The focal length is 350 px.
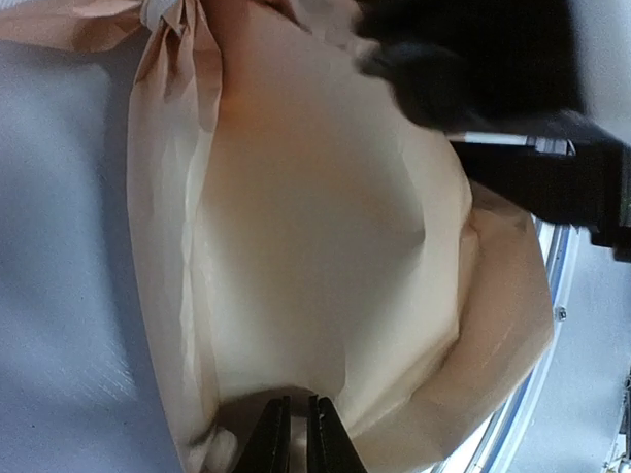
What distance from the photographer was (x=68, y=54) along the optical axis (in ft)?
0.28

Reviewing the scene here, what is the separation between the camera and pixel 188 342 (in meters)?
0.09

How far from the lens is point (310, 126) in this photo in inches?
3.82

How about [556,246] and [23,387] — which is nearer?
[23,387]

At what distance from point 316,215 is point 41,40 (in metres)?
0.11

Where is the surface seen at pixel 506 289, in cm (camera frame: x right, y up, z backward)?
(7.4, -2.0, -12.1)

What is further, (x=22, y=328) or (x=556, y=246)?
(x=556, y=246)

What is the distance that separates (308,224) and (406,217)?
29 mm

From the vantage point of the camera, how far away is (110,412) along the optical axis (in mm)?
85

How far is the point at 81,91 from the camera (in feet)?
0.29

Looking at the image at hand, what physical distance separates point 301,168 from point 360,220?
0.02 meters

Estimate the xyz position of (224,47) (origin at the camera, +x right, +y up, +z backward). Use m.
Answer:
(-0.027, 0.057, -0.093)

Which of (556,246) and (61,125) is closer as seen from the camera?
(61,125)

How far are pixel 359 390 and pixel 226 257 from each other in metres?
0.06

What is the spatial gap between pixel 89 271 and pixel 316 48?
92 mm

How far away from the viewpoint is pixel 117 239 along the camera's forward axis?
0.09 metres

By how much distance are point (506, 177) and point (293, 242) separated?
0.240 feet

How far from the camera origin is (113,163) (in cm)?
9.5

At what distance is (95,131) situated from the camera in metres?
0.09

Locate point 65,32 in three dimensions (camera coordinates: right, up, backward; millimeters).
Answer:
(-78, 64, -77)

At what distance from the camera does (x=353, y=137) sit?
9.6 cm
